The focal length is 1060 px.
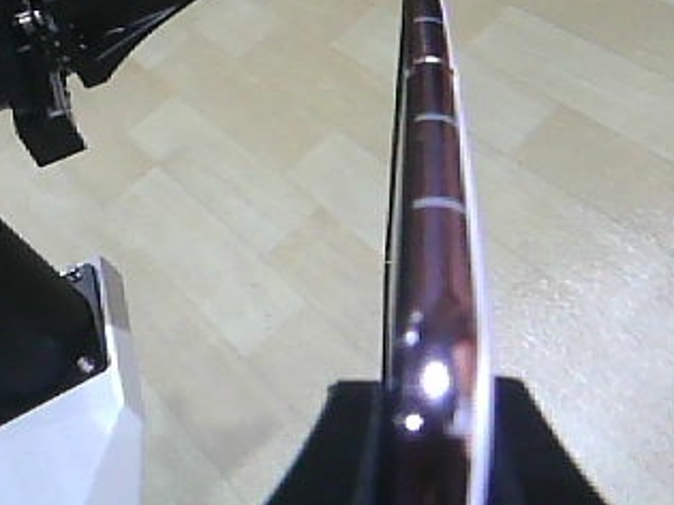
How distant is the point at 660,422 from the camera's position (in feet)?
4.103

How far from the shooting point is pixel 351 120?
179.9cm

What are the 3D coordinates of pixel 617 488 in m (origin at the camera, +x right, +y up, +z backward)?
(0.326, -0.275, -1.227)

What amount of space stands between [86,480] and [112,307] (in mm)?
113

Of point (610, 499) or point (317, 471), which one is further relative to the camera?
point (610, 499)

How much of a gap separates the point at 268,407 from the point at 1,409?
974 mm

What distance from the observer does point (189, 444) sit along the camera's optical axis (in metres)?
1.528

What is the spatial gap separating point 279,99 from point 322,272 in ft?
1.427

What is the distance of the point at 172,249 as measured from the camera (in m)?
1.787

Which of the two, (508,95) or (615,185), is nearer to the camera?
(615,185)

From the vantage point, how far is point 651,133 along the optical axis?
59.68 inches

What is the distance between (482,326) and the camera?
0.111m

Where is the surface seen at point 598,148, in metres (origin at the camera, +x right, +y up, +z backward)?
(0.388, 0.154, -1.541)

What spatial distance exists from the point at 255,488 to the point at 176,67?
38.26 inches

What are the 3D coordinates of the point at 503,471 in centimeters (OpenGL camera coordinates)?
(1.5, -1.9, -9.3)

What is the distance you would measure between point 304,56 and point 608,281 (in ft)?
2.671

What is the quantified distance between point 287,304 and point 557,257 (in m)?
0.416

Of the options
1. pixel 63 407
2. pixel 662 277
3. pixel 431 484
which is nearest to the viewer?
pixel 431 484

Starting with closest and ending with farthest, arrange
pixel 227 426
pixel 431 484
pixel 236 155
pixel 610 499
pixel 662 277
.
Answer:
pixel 431 484, pixel 610 499, pixel 662 277, pixel 227 426, pixel 236 155

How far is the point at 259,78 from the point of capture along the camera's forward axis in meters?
1.975

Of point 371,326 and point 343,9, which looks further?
point 343,9

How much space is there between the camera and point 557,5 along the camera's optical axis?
1.765 meters

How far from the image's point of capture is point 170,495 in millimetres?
1487
